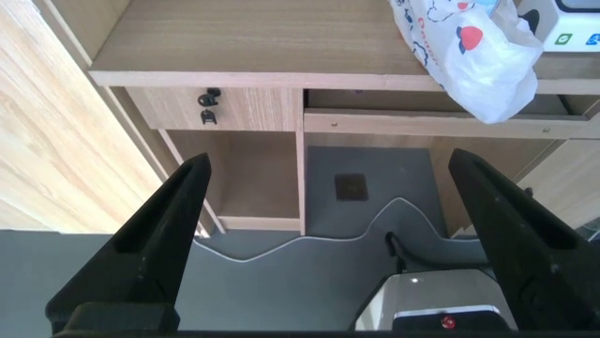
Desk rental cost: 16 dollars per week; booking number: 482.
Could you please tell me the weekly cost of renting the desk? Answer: The desk rental costs 16 dollars per week.
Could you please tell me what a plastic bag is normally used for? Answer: Carrying or holding items.
pixel column 279, row 247 or pixel column 118, row 14 nearer to camera Answer: The nearer one is pixel column 118, row 14.
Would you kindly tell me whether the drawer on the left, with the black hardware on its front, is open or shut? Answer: The drawer on the left is shut.
Where along the depth axis is pixel column 487, row 230, counting from the camera? Answer: The camera is 10.6 centimetres from pixel column 487, row 230.
Give the 3D distance separating the point at pixel column 208, row 103 and the shopping bag at pixel column 469, row 56. Answer: ~36.3 centimetres
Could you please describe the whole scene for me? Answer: The photo looks down at a light wooden desk with a drawer and open compartments beneath it, standing on a grey floor. A white plastic bag with a colourful print sits on the desktop, and a pale cable runs across the floor. Black gripper fingers frame the view on the left and right, and a pale device with a dark front panel is at the bottom.
does pixel column 330, row 30 sit closer to the lens than the shopping bag at pixel column 469, row 56 does Answer: no
